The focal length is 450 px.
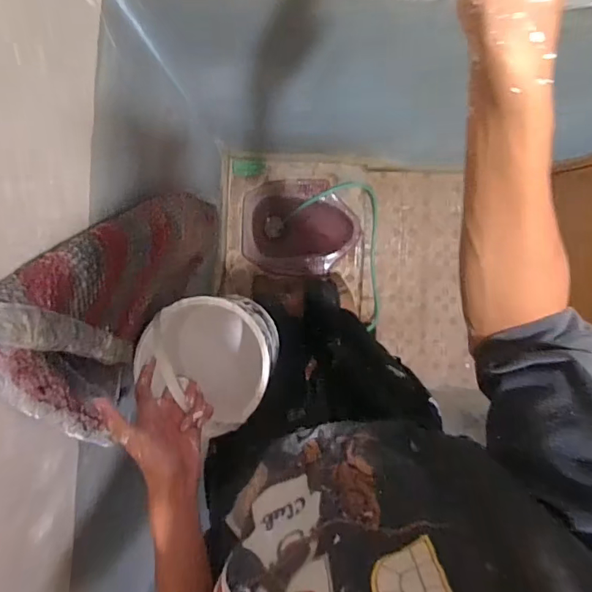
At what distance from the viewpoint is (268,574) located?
37.9cm

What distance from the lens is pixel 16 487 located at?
1.442 feet

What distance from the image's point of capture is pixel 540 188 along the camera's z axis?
10.22 inches

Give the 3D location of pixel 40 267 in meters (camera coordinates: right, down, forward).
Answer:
(-0.214, -0.028, 0.377)

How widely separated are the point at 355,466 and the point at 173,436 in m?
0.188

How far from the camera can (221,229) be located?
5.854ft

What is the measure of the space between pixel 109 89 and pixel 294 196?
129.7 cm

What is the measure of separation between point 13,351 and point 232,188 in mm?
1484

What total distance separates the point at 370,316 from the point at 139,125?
1.550 meters

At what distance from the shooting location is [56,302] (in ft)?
1.224

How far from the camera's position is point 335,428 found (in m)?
0.479

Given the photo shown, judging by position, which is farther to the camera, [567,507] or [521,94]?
[567,507]

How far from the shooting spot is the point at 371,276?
79.51 inches

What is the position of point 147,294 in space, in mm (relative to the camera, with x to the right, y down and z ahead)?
(-193, -9, 592)

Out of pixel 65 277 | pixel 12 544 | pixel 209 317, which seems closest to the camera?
pixel 65 277

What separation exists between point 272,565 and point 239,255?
1514 mm

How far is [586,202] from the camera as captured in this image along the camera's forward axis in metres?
1.247

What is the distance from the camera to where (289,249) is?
73.26 inches

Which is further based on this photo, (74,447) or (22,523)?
(74,447)

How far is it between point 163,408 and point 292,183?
56.26 inches

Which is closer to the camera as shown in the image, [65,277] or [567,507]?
[567,507]

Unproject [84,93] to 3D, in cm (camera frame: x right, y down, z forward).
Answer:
(-24.2, -23.3, 47.7)

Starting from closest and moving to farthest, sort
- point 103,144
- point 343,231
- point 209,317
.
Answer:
1. point 103,144
2. point 209,317
3. point 343,231
